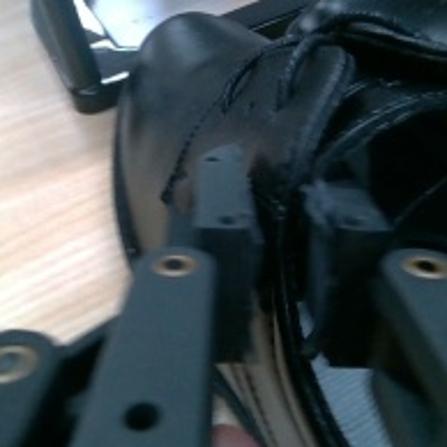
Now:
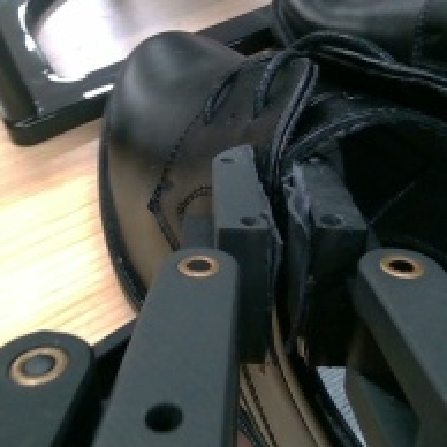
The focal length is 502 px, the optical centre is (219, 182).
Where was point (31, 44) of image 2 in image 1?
[89, 16]
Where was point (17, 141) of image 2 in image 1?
[81, 109]
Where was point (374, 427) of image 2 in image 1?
on the gripper
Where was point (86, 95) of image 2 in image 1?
hidden
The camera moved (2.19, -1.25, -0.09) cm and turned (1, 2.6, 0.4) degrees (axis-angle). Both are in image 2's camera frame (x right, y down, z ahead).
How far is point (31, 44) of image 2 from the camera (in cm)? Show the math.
Match in image 1: (89, 16)
Lens distortion: small
With the camera's turn undone = (89, 16) rotated by (-1, -2.6, -0.4) degrees = (64, 25)
Parallax in x = 64 - 31 = 33 px
Pixels from centre = 64 - 219 = -155 px
Depth = (focal length · move right - pixels from centre · move ahead) / parallax = (502 · 2.19 - (-155) · (-0.09)) / 33 = (1099.38 - 13.95) / 33 = 1085.43 / 33 = 32.9 cm
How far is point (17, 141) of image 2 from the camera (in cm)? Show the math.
Match in image 1: (81, 109)
Lens distortion: small
With the camera's turn undone = (81, 109) rotated by (-1, -2.6, -0.4) degrees = (56, 118)
Parallax in x = 56 - 17 = 39 px
Pixels from centre = 56 - 219 = -163 px
Depth = (focal length · move right - pixels from centre · move ahead) / parallax = (502 · 2.19 - (-163) · (-0.09)) / 39 = (1099.38 - 14.67) / 39 = 1084.71 / 39 = 27.8 cm
